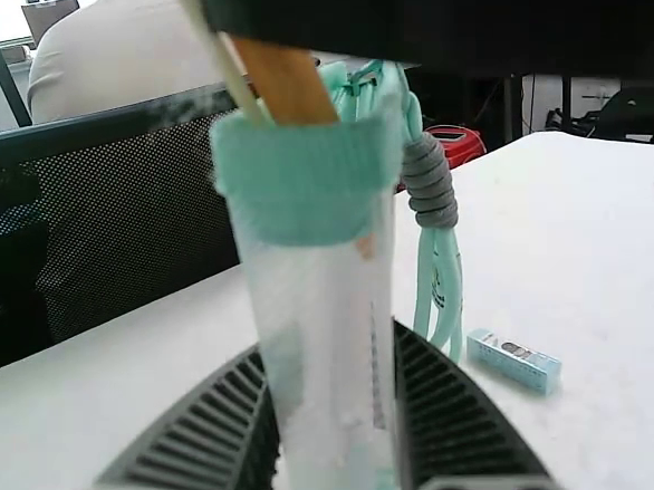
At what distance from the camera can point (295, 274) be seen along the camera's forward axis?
82 millimetres

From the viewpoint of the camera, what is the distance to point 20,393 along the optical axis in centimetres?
41.6

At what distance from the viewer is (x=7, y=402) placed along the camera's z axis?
0.409m

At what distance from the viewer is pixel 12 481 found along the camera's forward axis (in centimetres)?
32.9

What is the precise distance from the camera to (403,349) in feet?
0.366

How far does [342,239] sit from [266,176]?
0.015 meters

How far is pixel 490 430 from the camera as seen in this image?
0.298ft

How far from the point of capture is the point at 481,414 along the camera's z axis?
9.4 centimetres

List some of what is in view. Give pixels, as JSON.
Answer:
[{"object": "small pale-blue boxed eraser", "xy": [513, 361]}, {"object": "white table", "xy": [589, 227]}, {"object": "clear plastic pouch", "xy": [311, 183]}]

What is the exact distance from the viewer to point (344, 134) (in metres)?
0.071

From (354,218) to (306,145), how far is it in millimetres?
14

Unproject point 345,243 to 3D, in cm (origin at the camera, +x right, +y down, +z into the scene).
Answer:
(0.3, 0.0, 7.9)

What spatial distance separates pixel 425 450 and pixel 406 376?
0.019m

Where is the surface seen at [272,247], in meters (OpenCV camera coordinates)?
(-0.009, 0.000, 0.080)
